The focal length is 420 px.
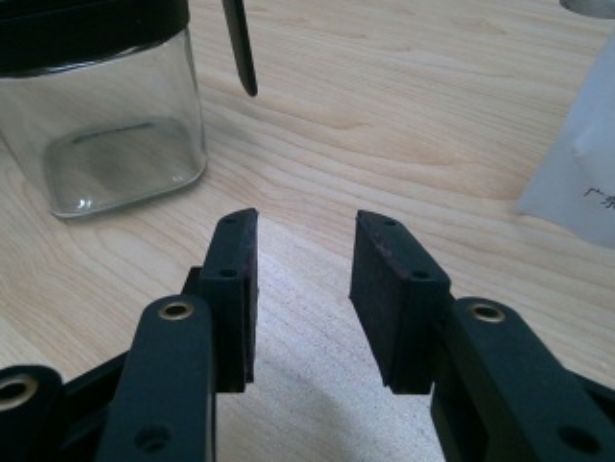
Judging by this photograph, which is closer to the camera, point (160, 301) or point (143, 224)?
point (160, 301)

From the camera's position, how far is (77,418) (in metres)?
0.059

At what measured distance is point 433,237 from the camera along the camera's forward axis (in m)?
0.170

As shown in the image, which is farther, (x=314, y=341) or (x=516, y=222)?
(x=516, y=222)

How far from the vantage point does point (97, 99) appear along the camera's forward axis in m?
0.126

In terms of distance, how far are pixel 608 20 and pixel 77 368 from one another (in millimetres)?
401

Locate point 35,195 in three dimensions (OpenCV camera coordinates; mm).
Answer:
(-120, -16, 174)

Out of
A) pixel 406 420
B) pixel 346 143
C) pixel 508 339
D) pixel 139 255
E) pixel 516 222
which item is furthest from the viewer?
pixel 346 143

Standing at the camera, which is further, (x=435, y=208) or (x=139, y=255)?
(x=435, y=208)

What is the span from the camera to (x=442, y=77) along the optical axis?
25.6 cm

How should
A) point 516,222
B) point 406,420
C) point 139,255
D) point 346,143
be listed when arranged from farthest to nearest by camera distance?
point 346,143
point 516,222
point 139,255
point 406,420

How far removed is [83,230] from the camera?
162 mm

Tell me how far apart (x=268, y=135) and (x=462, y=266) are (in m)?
0.110

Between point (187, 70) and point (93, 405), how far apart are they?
0.117 m

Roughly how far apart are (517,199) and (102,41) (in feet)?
0.559

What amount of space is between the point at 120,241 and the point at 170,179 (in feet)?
0.106

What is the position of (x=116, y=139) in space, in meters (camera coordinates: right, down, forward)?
(-0.067, -0.032, 0.141)

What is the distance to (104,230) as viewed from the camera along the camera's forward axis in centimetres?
16.3

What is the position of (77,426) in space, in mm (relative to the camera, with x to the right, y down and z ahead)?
(-33, 28, 58)

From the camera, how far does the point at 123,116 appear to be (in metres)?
0.136

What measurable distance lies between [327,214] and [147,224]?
7.4cm

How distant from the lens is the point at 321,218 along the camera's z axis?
17.4 cm

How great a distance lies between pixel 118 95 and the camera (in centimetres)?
12.9
